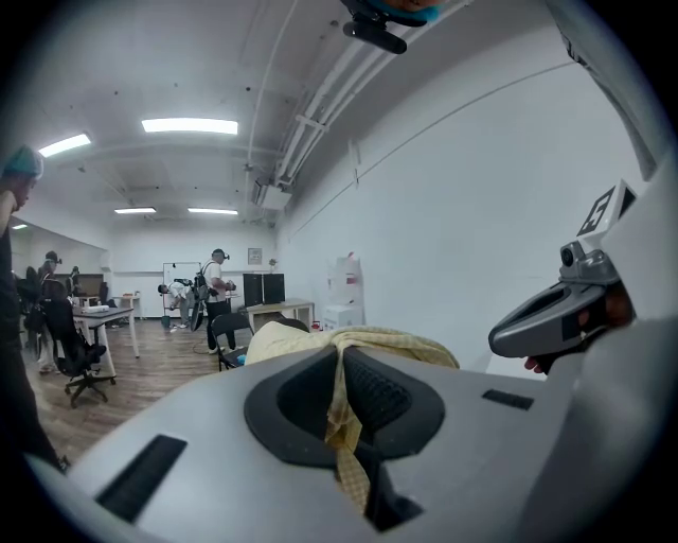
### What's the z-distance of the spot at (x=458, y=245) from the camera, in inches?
32.1 inches

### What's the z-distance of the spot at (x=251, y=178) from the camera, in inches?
116.6 inches

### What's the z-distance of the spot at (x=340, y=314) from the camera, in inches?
53.9 inches

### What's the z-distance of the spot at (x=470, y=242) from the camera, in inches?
29.5 inches

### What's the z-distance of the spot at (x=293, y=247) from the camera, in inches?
135.6 inches

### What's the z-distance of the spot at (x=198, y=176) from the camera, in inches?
104.6 inches

